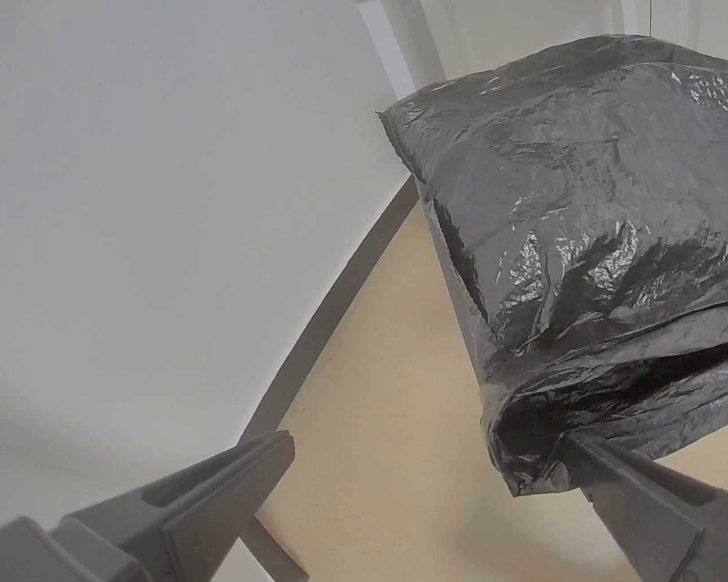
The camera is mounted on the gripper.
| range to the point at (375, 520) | 50 cm |
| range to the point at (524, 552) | 34 cm |
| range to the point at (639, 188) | 10 cm |
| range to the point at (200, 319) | 58 cm |
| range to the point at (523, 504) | 39 cm |
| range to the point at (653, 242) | 9 cm |
